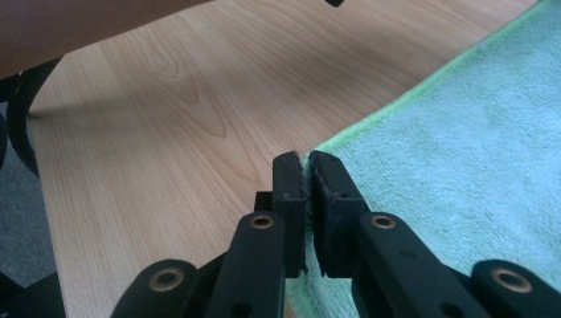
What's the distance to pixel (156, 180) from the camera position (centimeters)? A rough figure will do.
16 centimeters
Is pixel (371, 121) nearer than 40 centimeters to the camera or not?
yes
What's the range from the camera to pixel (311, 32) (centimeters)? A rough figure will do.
24 centimeters
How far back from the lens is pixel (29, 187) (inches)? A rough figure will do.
38 inches
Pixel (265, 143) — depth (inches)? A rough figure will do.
7 inches
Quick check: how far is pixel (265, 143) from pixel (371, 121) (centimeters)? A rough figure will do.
6 centimeters
